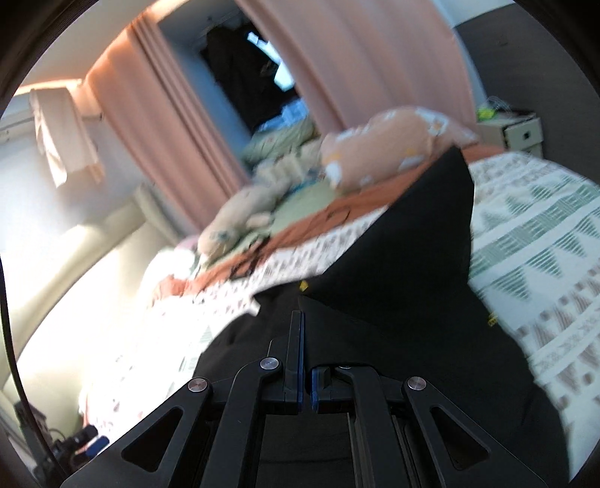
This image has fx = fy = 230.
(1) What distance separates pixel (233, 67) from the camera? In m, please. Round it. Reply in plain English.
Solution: From the lens, pixel (233, 67) is about 1.19m away.
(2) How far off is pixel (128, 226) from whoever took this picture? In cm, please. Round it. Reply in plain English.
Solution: Looking through the camera, pixel (128, 226) is about 118cm away.
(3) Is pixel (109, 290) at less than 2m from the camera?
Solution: Yes.
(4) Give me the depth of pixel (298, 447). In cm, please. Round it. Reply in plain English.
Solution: In this image, the depth of pixel (298, 447) is roughly 21cm.
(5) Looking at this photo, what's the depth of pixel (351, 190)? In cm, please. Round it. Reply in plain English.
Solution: Looking through the camera, pixel (351, 190) is about 79cm away.
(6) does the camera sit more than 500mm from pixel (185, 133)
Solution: Yes.
